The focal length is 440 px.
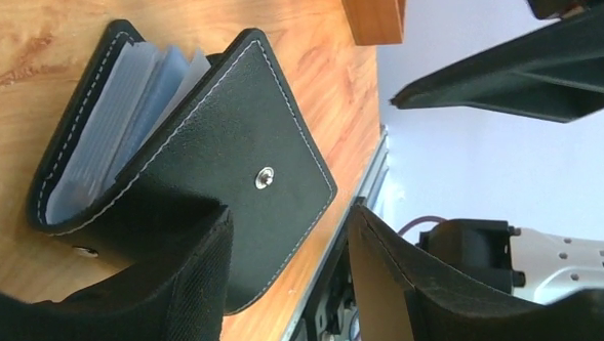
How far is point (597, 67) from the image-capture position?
0.483ft

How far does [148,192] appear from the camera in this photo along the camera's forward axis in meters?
0.119

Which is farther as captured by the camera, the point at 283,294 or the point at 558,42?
the point at 283,294

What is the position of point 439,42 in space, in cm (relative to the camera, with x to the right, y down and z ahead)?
(19.2, -18.0, 61.6)

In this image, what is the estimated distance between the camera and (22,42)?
0.111 meters

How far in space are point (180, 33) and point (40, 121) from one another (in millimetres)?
75

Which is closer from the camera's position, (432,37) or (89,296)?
(89,296)

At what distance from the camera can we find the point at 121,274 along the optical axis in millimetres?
88

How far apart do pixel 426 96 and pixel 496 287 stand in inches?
9.98

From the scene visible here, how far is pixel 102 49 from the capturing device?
0.133 m

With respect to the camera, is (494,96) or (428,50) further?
(428,50)

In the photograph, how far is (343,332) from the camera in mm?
390

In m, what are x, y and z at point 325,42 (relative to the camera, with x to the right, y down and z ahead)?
(0.019, -0.106, 0.364)

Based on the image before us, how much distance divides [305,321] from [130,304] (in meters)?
0.290

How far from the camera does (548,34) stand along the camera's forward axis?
12.9 centimetres

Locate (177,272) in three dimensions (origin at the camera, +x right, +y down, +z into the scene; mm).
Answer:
(-24, 20, 86)

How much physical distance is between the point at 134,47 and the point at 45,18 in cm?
2.8

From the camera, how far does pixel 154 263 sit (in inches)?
3.66

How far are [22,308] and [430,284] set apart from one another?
0.067 m

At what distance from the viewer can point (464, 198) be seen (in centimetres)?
70.2

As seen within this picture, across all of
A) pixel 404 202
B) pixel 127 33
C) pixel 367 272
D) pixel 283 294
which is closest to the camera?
pixel 367 272

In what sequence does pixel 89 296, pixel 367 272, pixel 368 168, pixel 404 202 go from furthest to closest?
pixel 404 202 → pixel 368 168 → pixel 367 272 → pixel 89 296

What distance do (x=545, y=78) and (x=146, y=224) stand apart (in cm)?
13.2
